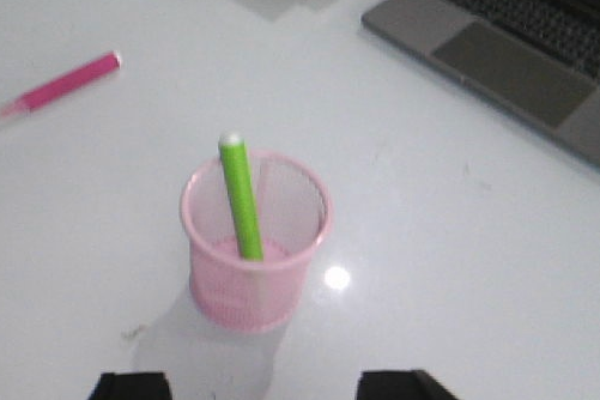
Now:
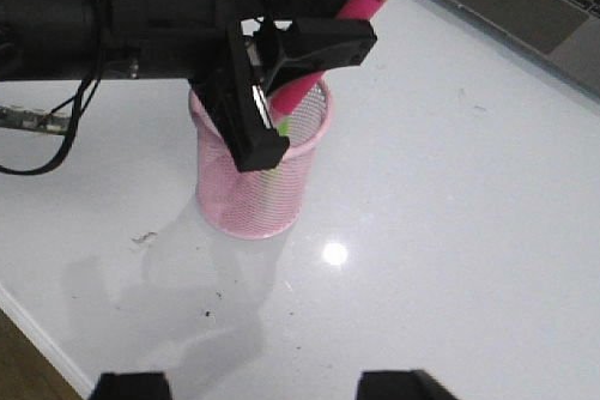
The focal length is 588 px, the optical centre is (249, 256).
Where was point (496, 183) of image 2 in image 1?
[502, 270]
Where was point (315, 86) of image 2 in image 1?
[312, 187]
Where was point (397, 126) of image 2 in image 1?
[399, 206]
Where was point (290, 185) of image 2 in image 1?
[287, 285]
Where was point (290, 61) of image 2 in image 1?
moved
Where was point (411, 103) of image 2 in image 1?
[414, 182]
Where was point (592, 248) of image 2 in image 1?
out of view
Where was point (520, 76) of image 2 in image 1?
[526, 151]
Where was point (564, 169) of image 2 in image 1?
[573, 254]
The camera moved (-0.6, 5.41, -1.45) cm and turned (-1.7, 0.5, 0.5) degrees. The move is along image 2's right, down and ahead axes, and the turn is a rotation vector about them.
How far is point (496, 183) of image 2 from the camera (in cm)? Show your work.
Match in image 1: (502, 270)
Lens distortion: small
With the camera's turn undone = (502, 270) rotated by (1.7, -0.5, -0.5) degrees = (496, 250)
Disparity in y = 250 - 183 = 67 px
Pixels from centre = 250 - 256 = -6 px
Depth = (focal length * move down - pixels from centre * move ahead) / disparity = (588 * 5.41 - (-6) * (-1.45)) / 67 = (3181.08 - 8.7) / 67 = 3172.38 / 67 = 47.3 cm
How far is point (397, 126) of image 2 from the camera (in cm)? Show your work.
Match in image 1: (399, 206)
Lens distortion: small
With the camera's turn undone = (399, 206) rotated by (1.7, -0.5, -0.5) degrees = (393, 187)
Disparity in y = 187 - 126 = 61 px
Pixels from centre = 187 - 256 = -69 px
Depth = (focal length * move down - pixels from centre * move ahead) / disparity = (588 * 5.41 - (-69) * (-1.45)) / 61 = (3181.08 - 100.05) / 61 = 3081.03 / 61 = 50.5 cm
